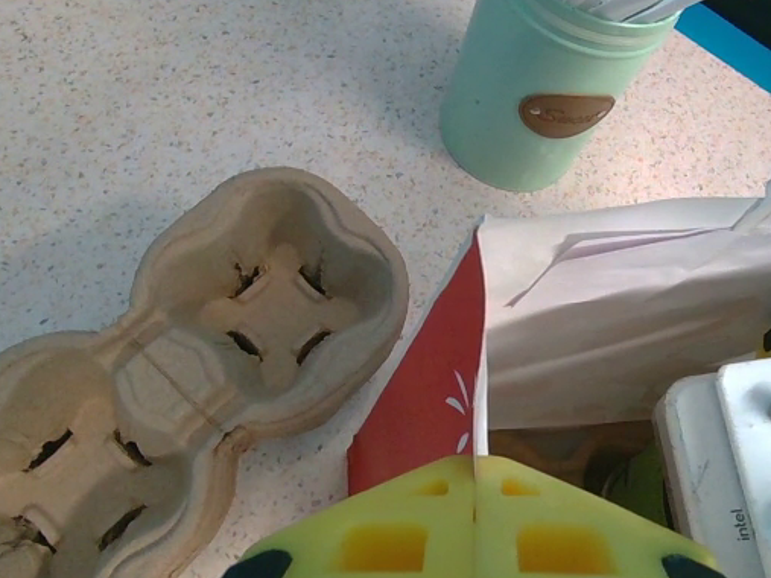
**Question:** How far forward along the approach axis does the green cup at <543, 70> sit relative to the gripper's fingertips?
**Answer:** ~263 mm.

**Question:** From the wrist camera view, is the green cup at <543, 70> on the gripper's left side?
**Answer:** No.

